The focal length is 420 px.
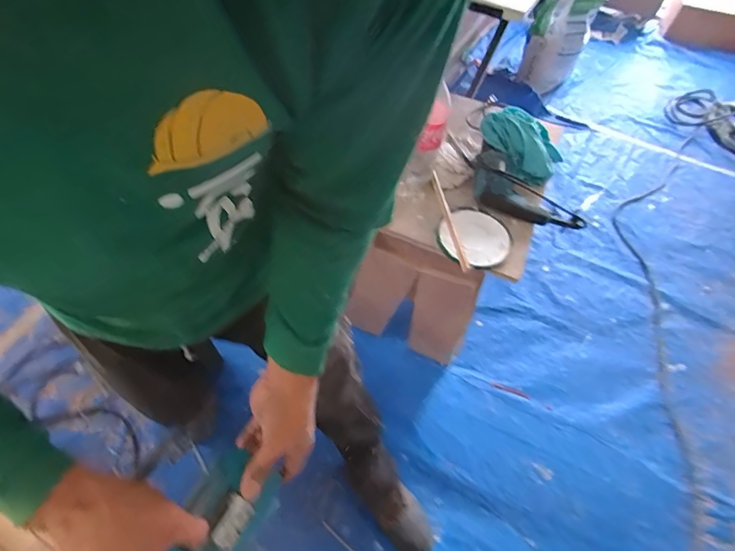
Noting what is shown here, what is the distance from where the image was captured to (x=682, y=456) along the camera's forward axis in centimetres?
130.9

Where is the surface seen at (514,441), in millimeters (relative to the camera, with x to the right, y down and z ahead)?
(427, 485, 1264)

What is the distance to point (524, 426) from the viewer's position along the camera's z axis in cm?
129.4

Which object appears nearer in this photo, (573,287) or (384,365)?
(384,365)

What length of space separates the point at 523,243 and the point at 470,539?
0.774 m

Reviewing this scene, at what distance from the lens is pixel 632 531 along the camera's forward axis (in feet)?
3.820

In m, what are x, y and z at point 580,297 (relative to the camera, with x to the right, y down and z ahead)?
(0.787, 0.080, 1.616)

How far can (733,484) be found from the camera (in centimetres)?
127.6

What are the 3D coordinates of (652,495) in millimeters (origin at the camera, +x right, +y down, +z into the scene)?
(788, 610, 1217)

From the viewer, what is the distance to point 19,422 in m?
0.354

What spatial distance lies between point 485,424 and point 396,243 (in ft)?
2.097

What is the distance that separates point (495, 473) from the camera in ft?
3.971

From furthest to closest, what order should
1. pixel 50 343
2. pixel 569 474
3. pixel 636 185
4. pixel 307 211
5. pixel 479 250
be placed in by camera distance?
pixel 636 185, pixel 50 343, pixel 569 474, pixel 479 250, pixel 307 211

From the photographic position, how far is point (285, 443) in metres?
0.465

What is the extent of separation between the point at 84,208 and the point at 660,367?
1.712 m

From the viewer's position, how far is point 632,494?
1202 millimetres

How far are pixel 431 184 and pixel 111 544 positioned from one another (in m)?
0.946

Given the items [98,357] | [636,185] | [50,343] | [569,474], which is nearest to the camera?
[98,357]

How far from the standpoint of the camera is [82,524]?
1.105ft

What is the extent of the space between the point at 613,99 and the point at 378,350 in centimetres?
190.8

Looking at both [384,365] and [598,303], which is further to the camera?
[598,303]

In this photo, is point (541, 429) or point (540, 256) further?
point (540, 256)

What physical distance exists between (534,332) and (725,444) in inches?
24.18
